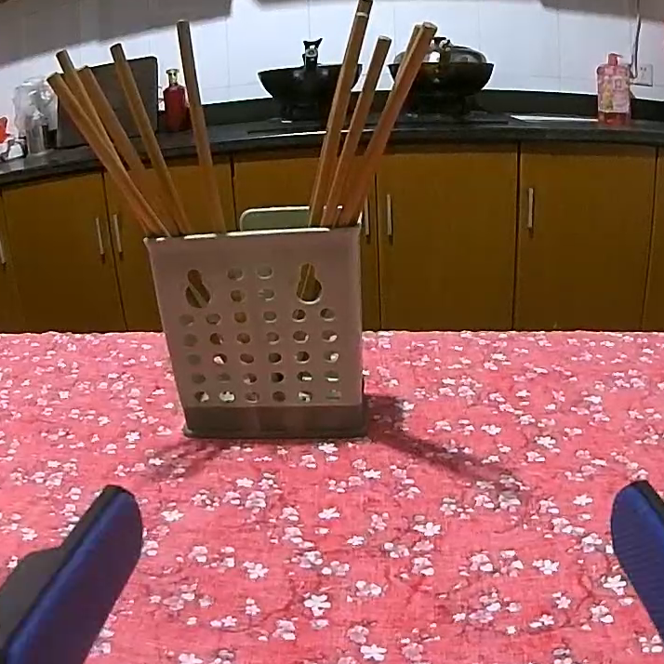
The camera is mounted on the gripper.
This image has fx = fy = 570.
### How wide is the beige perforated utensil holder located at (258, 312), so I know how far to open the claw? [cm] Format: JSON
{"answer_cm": 12.8}

